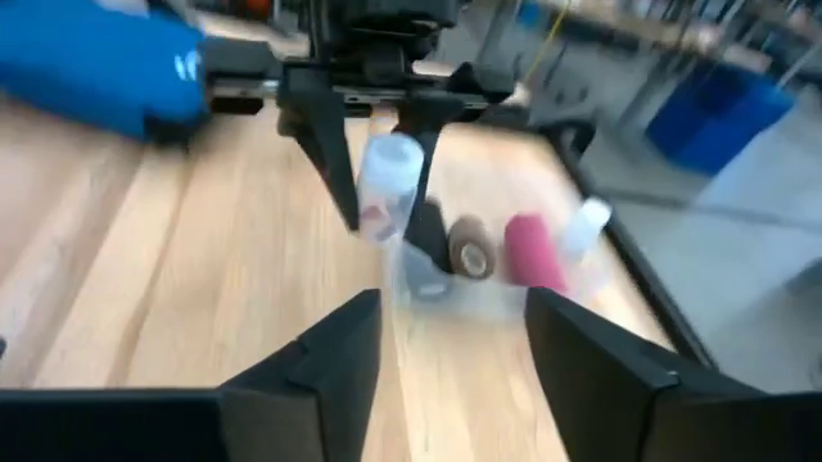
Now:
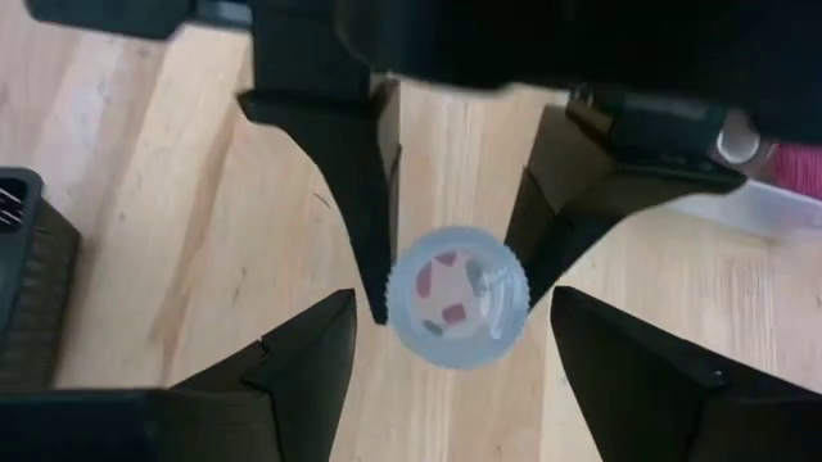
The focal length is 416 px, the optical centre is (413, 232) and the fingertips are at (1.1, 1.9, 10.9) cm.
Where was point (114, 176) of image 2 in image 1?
[39, 354]
